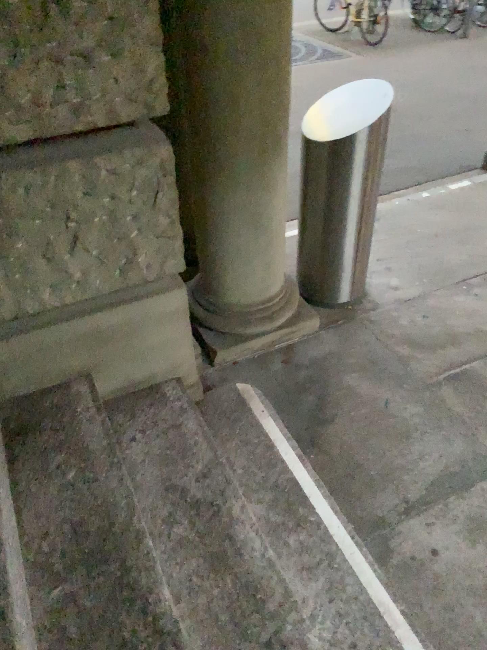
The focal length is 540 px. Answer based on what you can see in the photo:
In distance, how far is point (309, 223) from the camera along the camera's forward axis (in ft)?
8.34

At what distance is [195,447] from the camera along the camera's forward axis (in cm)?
182

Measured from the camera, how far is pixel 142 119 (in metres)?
1.47

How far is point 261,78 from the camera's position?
6.30 ft

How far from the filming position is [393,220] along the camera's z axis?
3561 millimetres

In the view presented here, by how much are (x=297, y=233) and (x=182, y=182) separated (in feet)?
2.03

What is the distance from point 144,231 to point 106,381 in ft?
1.95

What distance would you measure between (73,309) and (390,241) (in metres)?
2.26

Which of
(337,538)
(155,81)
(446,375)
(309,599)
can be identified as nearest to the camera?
(155,81)

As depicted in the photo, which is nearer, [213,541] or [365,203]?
[213,541]

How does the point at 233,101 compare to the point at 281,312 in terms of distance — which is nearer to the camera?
the point at 233,101

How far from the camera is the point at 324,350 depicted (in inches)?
103

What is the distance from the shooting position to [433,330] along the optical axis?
2.69m

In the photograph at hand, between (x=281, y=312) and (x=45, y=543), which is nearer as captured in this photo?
(x=45, y=543)

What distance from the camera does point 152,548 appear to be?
1499 millimetres

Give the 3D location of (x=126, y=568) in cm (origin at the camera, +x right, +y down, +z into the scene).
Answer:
(-29, 63, 134)

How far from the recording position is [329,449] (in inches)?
85.5

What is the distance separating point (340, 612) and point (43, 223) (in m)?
1.38

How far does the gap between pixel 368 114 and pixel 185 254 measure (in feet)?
3.25

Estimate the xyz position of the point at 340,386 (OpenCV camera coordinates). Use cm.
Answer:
(44, 31, 243)

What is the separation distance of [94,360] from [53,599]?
762 mm

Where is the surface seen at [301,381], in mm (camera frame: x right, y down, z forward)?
(272, 287, 2457)

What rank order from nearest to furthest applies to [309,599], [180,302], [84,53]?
1. [84,53]
2. [309,599]
3. [180,302]
